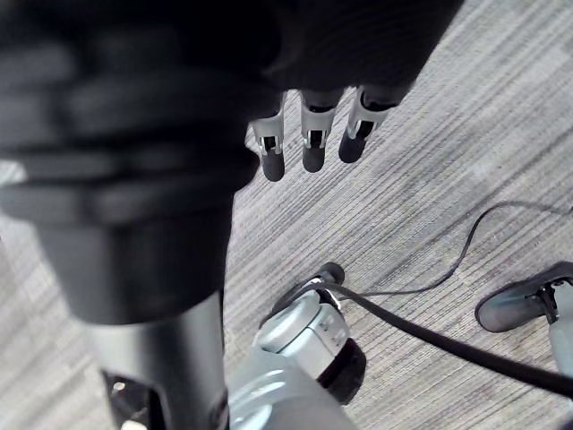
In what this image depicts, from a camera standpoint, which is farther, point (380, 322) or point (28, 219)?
point (380, 322)

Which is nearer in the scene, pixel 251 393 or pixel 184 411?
pixel 184 411

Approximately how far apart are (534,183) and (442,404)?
48.9cm

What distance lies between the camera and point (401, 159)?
0.554 m

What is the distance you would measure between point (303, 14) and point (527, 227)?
0.676 metres

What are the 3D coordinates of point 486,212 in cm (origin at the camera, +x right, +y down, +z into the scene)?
(41.2, -2.5, 53.6)

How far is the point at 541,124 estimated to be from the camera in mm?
507

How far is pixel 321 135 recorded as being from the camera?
0.522 feet

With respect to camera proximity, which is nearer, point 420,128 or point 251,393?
point 251,393

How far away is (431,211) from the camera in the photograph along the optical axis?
0.557 meters

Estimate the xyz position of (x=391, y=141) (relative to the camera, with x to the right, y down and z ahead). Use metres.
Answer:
(0.229, -0.169, 0.550)

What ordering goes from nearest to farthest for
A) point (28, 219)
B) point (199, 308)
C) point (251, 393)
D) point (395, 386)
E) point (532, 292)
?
1. point (28, 219)
2. point (199, 308)
3. point (251, 393)
4. point (532, 292)
5. point (395, 386)

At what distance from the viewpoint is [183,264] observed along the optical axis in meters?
0.076

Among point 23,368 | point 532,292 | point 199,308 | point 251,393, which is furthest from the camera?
point 23,368

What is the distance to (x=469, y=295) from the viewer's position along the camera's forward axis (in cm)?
55.6

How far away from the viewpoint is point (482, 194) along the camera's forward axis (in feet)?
1.759

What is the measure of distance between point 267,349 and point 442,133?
52.5 cm

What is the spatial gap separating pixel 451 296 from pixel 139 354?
639 millimetres

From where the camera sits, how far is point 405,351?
0.595 metres

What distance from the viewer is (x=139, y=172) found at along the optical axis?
0.198ft

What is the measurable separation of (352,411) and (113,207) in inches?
28.78

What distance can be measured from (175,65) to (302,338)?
0.938 feet

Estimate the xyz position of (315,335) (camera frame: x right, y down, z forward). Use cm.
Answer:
(4.0, 11.9, 29.2)
